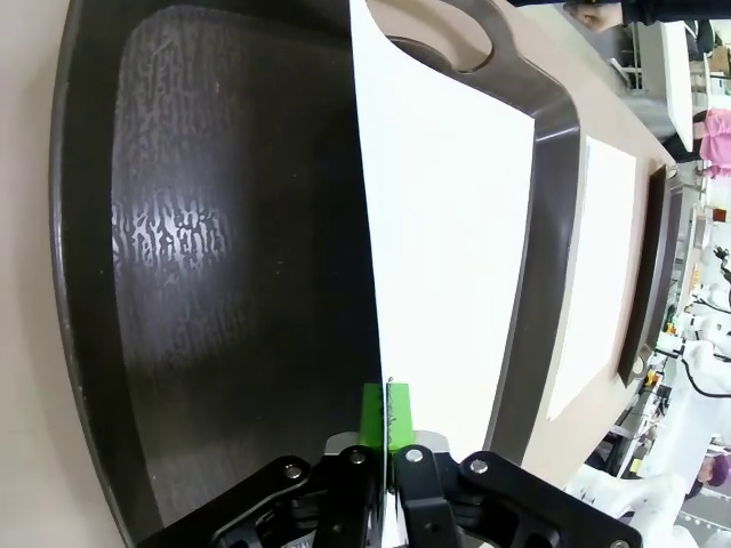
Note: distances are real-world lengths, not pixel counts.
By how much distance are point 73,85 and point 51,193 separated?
0.094 ft

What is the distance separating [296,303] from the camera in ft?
0.54

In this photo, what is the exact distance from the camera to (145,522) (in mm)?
130

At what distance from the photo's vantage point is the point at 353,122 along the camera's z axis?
16.3 centimetres

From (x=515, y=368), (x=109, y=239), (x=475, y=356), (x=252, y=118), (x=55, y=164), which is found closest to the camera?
(x=55, y=164)

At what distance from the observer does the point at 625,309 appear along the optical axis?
0.56 meters

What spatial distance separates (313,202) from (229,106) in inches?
1.99

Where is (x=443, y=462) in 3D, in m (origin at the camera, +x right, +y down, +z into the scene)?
(0.021, 0.049, 0.100)

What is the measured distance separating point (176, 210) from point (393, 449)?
0.326 ft

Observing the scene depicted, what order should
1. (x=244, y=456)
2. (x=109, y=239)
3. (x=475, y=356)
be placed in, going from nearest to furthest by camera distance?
(x=109, y=239)
(x=244, y=456)
(x=475, y=356)

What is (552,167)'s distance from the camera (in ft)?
0.84

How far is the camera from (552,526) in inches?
2.81

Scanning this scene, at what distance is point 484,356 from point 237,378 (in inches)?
6.73

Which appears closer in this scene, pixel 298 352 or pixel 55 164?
pixel 55 164

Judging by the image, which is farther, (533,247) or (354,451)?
(533,247)

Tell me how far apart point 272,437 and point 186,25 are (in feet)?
0.55

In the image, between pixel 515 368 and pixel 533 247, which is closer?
pixel 533 247

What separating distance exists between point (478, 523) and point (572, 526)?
2.6 cm

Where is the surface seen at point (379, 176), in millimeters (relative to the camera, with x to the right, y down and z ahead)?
(7, -41, 165)

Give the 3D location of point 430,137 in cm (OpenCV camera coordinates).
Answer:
(3.1, -6.6, 18.4)

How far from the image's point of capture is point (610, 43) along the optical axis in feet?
8.26

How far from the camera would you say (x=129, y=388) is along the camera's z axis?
0.411 ft

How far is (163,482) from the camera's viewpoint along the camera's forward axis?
13.8 cm
